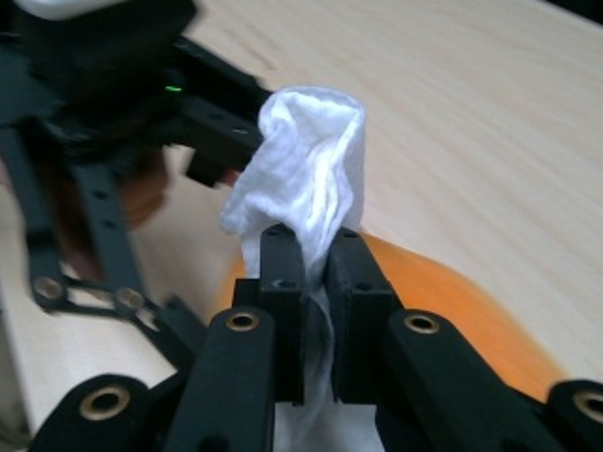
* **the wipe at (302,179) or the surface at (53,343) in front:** The wipe at (302,179).
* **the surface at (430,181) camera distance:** 30.1 cm.
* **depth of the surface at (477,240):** 27.1 cm.
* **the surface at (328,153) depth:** 10.1 cm.
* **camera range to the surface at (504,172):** 31.2 cm.
